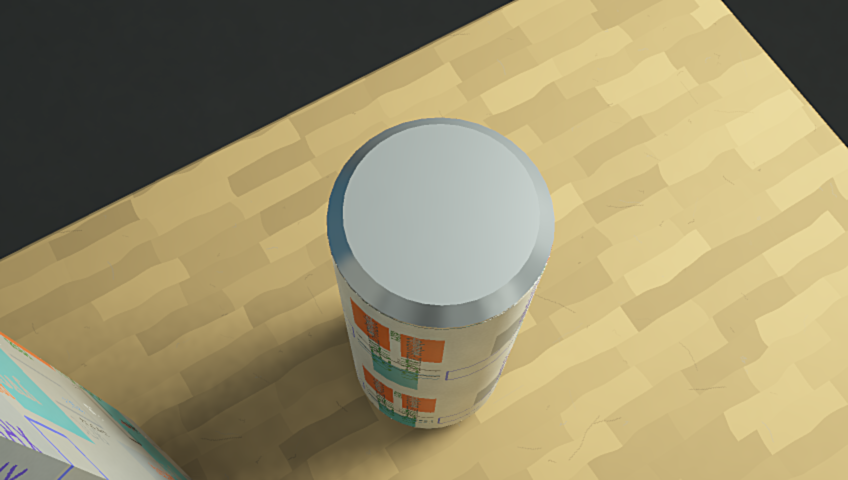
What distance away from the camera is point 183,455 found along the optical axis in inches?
12.58

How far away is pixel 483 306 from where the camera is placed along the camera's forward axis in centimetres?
20.3

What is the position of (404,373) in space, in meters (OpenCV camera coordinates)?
(-0.005, 0.036, 0.249)

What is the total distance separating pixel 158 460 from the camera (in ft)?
0.889

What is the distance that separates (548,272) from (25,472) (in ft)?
0.794

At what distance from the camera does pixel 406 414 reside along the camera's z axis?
30.2cm

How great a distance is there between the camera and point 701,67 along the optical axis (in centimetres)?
38.1

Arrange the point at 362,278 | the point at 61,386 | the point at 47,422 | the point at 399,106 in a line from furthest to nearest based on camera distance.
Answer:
the point at 399,106
the point at 61,386
the point at 362,278
the point at 47,422

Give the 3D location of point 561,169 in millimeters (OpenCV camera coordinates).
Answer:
(54, -28, 363)

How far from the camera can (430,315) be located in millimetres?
202

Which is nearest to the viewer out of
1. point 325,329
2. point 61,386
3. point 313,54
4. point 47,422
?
point 47,422

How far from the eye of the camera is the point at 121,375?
1.081 ft

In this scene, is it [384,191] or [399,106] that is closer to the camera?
[384,191]

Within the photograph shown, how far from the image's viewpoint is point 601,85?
0.377 meters

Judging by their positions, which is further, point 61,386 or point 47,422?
point 61,386

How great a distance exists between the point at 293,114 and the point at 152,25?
925 millimetres

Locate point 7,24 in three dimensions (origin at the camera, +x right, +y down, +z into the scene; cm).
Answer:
(-54.8, -28.4, 120.8)

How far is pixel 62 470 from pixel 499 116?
0.261 m

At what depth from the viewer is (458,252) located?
0.675 feet

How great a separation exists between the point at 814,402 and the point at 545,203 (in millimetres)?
176

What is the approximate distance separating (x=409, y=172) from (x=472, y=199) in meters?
0.016

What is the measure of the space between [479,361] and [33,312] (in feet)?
0.606

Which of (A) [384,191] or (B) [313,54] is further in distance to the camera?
(B) [313,54]
